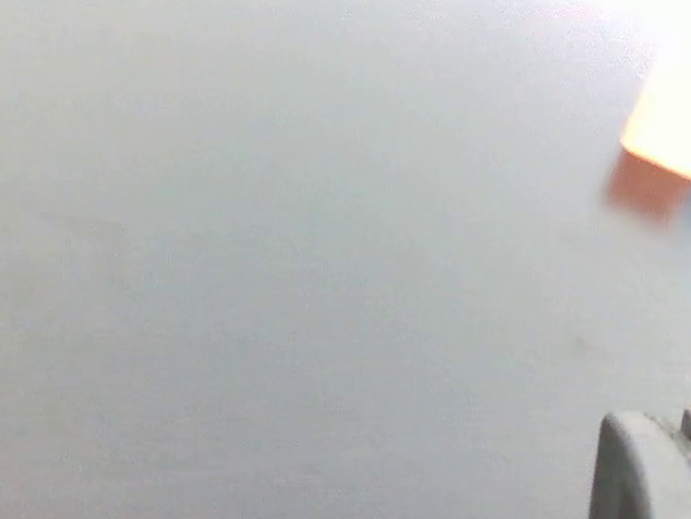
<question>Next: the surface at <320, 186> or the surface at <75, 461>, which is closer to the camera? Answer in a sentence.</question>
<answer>The nearer one is the surface at <75, 461>.</answer>
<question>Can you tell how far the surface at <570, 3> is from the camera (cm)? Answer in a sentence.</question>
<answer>The depth is 57.1 cm.</answer>
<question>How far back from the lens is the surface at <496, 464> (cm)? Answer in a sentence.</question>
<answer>The camera is 29.5 cm from the surface at <496, 464>.</answer>
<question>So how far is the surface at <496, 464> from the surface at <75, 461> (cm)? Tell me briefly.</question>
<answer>Roughly 13.1 cm in a straight line.</answer>
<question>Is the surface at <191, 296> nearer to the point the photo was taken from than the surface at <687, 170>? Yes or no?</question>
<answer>yes</answer>
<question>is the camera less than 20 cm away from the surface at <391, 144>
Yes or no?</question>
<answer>no</answer>
